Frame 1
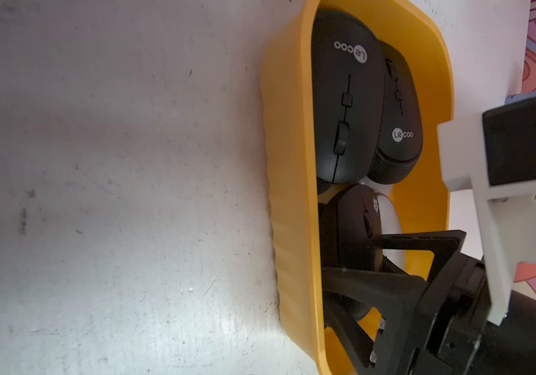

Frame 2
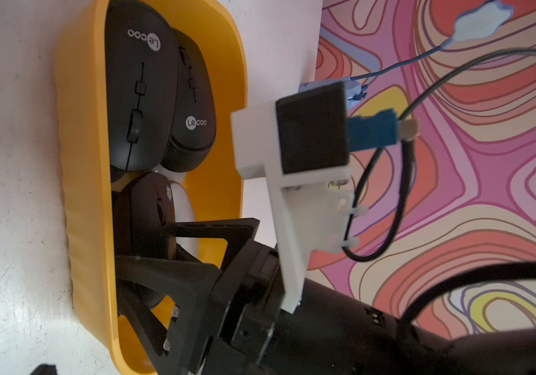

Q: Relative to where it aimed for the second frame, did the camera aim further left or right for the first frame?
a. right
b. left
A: b
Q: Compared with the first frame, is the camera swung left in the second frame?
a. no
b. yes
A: a
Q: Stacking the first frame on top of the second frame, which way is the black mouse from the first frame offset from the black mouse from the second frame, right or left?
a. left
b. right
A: b
